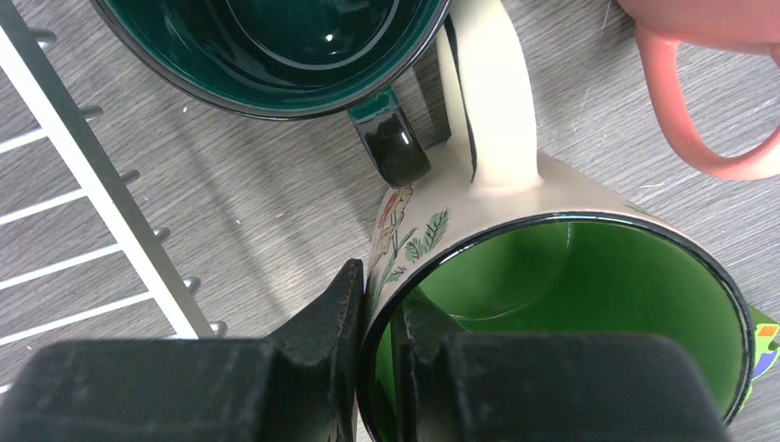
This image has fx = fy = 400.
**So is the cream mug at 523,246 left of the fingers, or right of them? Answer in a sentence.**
The cream mug at 523,246 is positioned to the gripper's right.

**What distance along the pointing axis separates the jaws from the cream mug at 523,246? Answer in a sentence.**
The remaining forward travel before the fingers are even with the cream mug at 523,246 is 3.3 centimetres.

